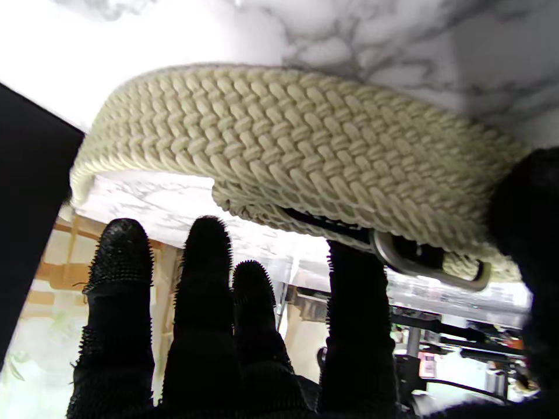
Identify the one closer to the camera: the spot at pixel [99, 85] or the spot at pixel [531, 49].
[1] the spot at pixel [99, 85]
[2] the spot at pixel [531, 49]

[2] the spot at pixel [531, 49]

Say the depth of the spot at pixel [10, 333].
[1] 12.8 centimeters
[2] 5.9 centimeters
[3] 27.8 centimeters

[1] 12.8 centimeters

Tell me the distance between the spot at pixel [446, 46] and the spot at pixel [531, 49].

1.5 centimeters

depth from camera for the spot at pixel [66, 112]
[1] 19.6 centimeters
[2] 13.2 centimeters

[2] 13.2 centimeters

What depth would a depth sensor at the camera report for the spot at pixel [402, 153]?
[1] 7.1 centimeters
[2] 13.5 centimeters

[1] 7.1 centimeters

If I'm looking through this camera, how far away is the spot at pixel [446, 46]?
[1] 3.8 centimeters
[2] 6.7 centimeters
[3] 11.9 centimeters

[2] 6.7 centimeters

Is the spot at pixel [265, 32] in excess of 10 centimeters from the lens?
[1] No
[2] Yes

[1] No

